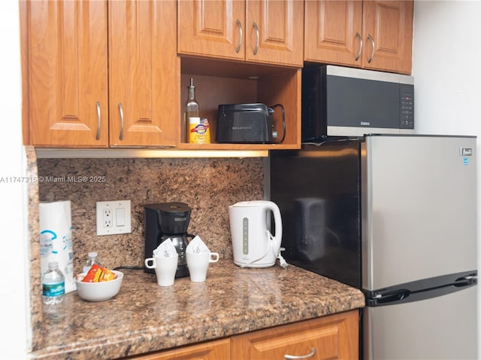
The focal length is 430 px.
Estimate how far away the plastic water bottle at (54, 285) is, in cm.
140.9
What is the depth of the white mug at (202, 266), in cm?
164.2
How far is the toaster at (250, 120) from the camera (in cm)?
174.1
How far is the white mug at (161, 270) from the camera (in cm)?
159.1
